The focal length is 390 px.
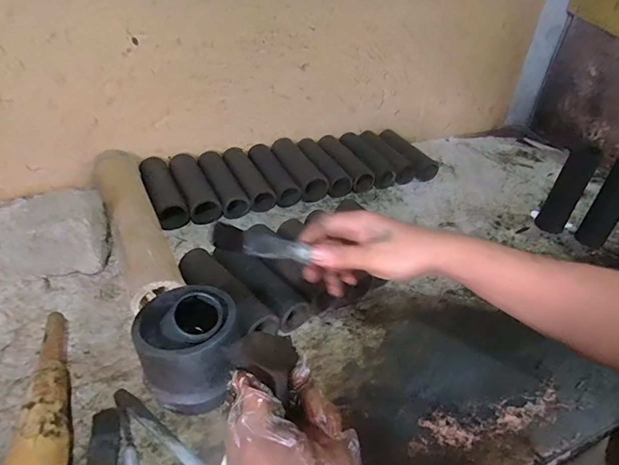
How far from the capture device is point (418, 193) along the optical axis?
86.0 cm

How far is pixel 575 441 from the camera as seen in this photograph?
430 mm

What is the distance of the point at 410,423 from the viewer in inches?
17.65

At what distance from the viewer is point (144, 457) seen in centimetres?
41.5

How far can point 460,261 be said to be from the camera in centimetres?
35.8

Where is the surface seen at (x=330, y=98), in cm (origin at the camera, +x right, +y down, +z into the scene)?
(4.8, -30.3, 89.1)

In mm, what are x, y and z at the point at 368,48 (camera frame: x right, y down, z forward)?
(129, -396, 845)

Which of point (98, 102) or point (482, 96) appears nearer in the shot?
point (98, 102)

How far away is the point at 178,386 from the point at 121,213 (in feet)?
1.077

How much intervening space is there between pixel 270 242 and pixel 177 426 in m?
0.237

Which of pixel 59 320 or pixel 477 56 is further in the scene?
pixel 477 56

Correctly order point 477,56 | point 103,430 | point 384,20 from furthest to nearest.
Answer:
point 477,56 → point 384,20 → point 103,430

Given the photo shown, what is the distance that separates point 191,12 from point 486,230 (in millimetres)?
674

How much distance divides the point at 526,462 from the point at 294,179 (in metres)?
0.600

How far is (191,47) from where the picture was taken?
73.2 centimetres

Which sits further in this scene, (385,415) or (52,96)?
(52,96)

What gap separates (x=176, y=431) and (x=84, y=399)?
0.116 metres

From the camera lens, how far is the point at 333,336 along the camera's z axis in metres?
0.546

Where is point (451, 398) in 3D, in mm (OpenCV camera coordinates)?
(175, 203, 473)

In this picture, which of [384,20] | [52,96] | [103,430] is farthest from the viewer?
[384,20]

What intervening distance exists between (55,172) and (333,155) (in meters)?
0.540

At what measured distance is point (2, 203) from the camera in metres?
0.755

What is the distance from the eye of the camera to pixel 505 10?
891 mm
